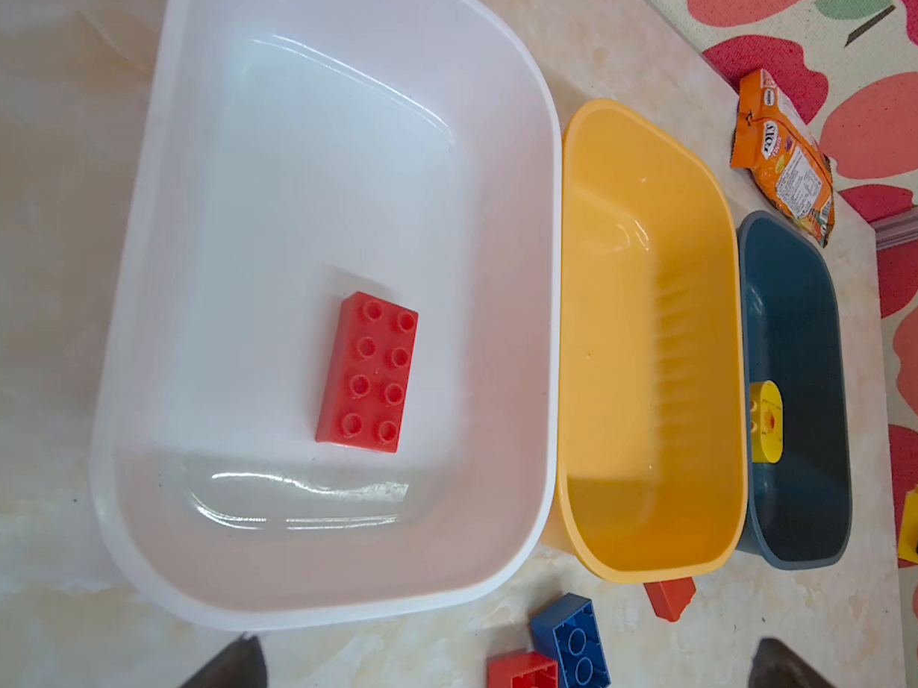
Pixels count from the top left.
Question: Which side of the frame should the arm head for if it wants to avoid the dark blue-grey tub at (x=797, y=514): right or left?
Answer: left

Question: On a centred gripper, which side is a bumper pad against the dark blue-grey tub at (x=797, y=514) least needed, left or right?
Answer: left

